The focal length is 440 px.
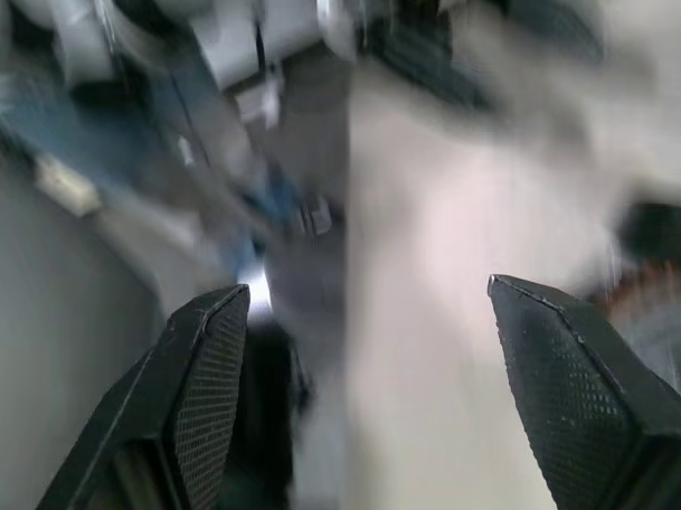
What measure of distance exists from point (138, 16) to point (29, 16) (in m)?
0.06

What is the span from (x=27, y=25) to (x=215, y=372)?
0.29 metres

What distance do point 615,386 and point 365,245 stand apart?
0.20 metres

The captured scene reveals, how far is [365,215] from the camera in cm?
26.2

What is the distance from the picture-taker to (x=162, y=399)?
62 mm

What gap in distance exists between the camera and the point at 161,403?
0.06 m

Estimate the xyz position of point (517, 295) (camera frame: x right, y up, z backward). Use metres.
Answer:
(0.036, -0.008, -0.090)

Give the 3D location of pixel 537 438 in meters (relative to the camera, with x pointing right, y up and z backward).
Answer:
(0.036, -0.034, -0.080)

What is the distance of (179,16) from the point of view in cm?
27.3

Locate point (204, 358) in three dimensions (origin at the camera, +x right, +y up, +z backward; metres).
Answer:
(-0.022, -0.017, -0.070)

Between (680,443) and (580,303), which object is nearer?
(680,443)

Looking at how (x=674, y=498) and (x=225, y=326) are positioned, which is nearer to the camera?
(x=674, y=498)

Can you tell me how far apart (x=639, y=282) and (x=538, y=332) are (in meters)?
0.10

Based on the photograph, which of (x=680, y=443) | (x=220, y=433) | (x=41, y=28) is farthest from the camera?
(x=41, y=28)

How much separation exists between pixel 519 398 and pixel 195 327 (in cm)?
6.5

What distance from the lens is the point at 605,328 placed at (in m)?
0.07

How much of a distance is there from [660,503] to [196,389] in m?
0.07

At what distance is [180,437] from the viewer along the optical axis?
61 millimetres

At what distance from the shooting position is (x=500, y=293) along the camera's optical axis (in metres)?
0.10

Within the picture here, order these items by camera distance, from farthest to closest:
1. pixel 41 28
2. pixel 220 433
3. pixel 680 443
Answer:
pixel 41 28, pixel 220 433, pixel 680 443

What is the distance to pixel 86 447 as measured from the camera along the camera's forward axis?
0.06 meters

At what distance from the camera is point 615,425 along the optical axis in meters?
0.06
